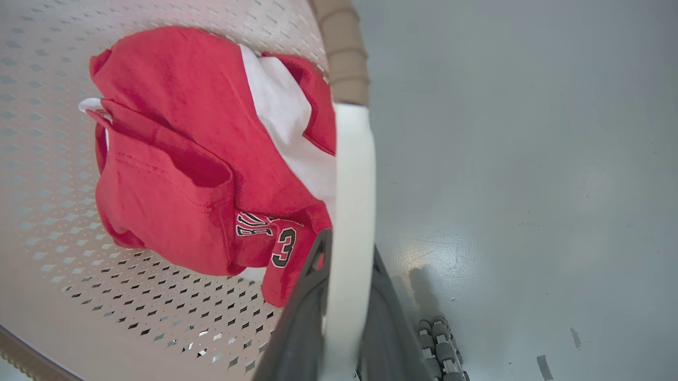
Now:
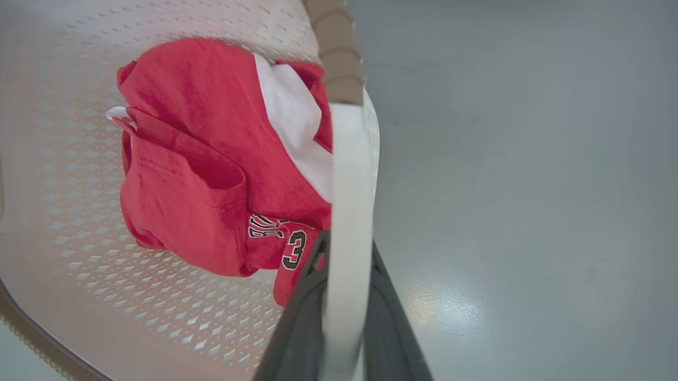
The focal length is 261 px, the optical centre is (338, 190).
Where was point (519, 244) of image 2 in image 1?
[484, 65]
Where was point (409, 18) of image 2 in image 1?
out of view
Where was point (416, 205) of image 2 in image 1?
[418, 48]
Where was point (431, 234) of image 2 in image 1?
[429, 67]
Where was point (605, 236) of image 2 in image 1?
[535, 51]
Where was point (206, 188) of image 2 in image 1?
moved
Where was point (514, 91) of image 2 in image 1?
out of view
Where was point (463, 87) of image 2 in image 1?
out of view
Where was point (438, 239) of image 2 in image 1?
[433, 70]
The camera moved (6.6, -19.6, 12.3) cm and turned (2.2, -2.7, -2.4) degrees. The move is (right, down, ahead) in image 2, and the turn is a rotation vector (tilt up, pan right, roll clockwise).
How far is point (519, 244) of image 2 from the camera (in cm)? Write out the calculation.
In image 1: (484, 65)
Lens distortion: small
Without the rotation = (484, 65) rotated by (-2.2, 2.7, 2.4) degrees = (503, 80)
Shift in y = 80 − 244 = -164 px
Pixels from centre = 80 − 190 = -110 px
Depth = (focal length × move down − pixels from centre × move ahead) / shift = (261 × (-19.6) − (-110) × 12.3) / (-164) = (-5115.6 − (-1353)) / (-164) = -3762.6 / (-164) = 22.9 cm
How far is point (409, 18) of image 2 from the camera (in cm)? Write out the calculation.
In image 1: out of view, so can't triangulate
Depth by eye ≈ 22.4 cm
